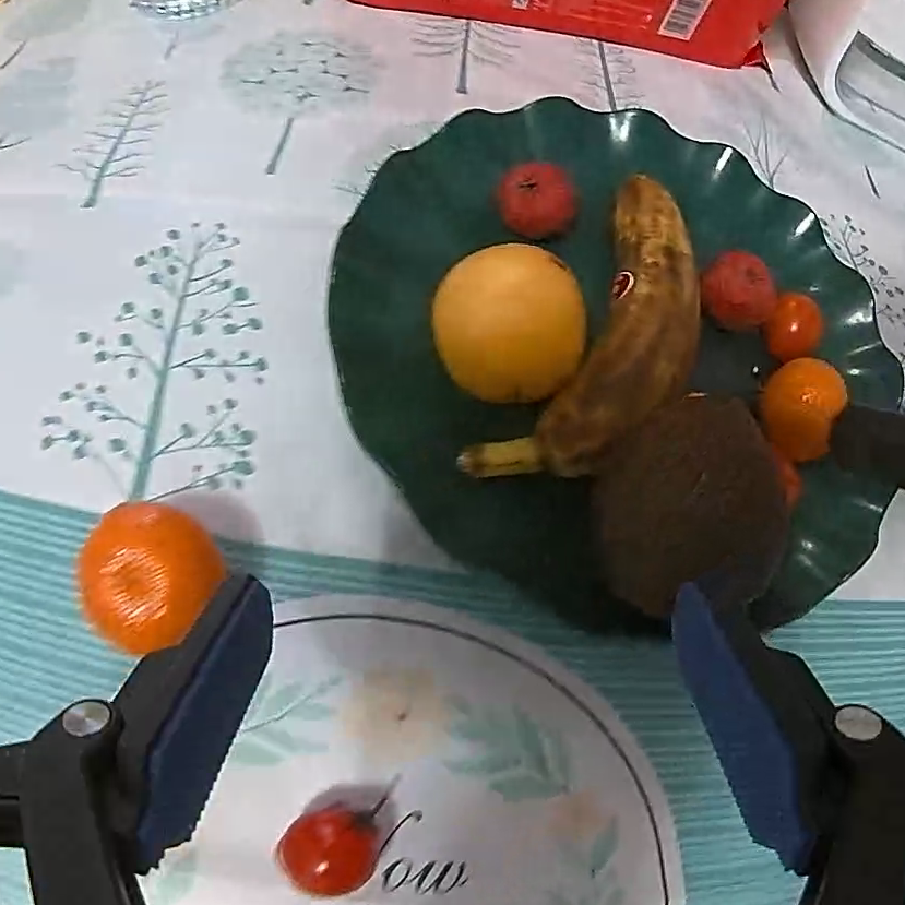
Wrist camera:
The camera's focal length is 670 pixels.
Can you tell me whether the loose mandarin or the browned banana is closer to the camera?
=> the loose mandarin
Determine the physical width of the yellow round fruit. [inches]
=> 2.0 inches
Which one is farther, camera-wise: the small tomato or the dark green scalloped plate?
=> the dark green scalloped plate
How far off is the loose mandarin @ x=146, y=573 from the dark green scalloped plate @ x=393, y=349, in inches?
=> 4.4 inches
